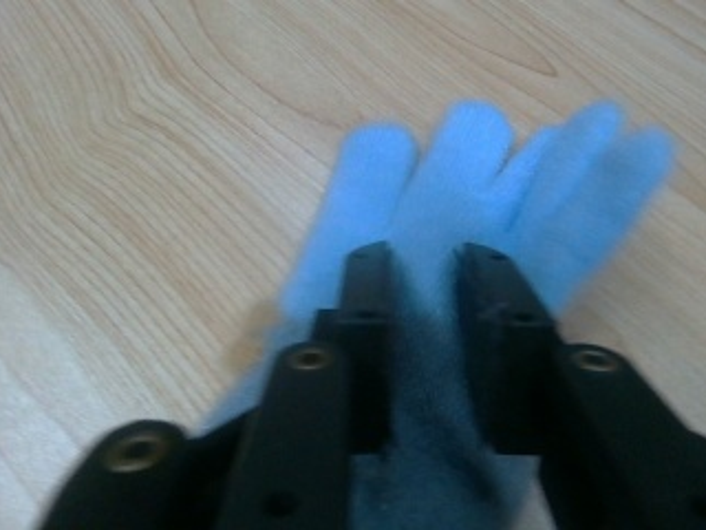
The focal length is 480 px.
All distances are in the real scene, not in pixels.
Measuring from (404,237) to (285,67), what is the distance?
7.9cm

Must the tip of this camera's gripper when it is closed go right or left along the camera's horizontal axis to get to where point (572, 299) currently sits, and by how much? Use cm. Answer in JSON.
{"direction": "right", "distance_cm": 3.6}

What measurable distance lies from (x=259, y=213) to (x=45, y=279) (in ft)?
0.173

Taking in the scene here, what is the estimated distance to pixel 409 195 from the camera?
11.1 cm

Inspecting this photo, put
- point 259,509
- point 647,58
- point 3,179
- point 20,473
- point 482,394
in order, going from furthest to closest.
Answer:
point 647,58 > point 3,179 > point 20,473 > point 482,394 > point 259,509

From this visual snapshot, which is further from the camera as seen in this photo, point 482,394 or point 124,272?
point 124,272

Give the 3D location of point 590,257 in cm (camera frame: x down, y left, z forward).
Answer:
(-0.2, -5.2, 10.3)

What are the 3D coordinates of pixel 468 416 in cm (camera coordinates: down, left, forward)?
(2.7, -2.1, 8.6)

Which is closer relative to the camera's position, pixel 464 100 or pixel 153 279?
pixel 153 279

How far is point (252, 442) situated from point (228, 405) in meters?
0.048

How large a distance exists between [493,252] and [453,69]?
0.270ft

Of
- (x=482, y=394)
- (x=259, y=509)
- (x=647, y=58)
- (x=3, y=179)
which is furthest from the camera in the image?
(x=647, y=58)

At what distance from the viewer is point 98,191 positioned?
0.422ft

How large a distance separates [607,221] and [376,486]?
0.078 meters

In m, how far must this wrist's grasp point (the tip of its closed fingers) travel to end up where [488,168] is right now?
0.036

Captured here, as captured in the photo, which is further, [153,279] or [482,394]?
[153,279]

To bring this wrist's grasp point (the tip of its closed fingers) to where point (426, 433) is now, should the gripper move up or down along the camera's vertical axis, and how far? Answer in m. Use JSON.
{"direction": "down", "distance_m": 0.024}

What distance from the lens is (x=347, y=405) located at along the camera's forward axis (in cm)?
6.1

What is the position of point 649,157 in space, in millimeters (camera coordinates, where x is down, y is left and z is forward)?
(-29, -81, 126)

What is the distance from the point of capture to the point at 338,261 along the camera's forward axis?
10.0 centimetres

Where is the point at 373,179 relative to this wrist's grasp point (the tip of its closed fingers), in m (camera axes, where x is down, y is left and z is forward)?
(-0.026, 0.009, 0.001)

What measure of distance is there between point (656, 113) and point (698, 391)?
0.086 m

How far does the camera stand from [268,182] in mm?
130

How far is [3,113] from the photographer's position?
14.0 centimetres

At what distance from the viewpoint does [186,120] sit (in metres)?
0.140

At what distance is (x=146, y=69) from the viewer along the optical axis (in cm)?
14.8

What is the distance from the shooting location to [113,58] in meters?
0.150
